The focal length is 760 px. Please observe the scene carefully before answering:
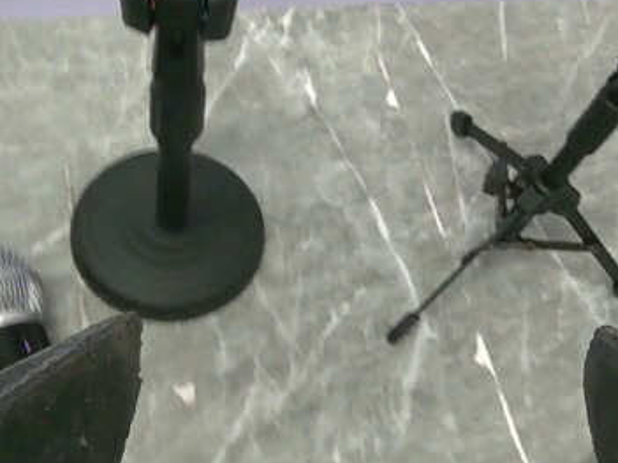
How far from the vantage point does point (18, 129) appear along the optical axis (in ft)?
1.581

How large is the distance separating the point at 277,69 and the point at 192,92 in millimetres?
208

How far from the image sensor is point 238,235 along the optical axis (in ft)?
1.499

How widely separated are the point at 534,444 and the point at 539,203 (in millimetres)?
144

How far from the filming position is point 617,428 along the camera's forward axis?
0.121 meters

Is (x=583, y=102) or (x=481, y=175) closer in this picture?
(x=481, y=175)

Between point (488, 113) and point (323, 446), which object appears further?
point (488, 113)

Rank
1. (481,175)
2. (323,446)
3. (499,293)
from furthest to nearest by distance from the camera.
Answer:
(481,175) > (499,293) > (323,446)

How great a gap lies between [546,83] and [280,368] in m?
0.315

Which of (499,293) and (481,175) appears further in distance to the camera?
(481,175)

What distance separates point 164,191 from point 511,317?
22.8 centimetres

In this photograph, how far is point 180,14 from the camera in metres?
0.273

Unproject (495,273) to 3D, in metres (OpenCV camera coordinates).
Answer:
(0.123, 0.028, 0.490)

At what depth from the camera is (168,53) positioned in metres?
0.312

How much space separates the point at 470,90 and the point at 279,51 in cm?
14.4

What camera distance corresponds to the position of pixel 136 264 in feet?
1.429

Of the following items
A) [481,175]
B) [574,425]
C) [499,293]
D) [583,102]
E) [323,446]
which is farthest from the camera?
[583,102]

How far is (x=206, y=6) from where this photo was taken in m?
0.269

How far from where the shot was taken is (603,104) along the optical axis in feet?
1.182

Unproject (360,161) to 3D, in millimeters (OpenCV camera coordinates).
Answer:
(36, -47, 514)

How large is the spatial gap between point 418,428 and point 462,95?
0.254 metres

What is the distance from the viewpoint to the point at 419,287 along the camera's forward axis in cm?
47.6

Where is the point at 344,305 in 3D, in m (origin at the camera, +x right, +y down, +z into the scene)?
(0.023, 0.045, 0.462)
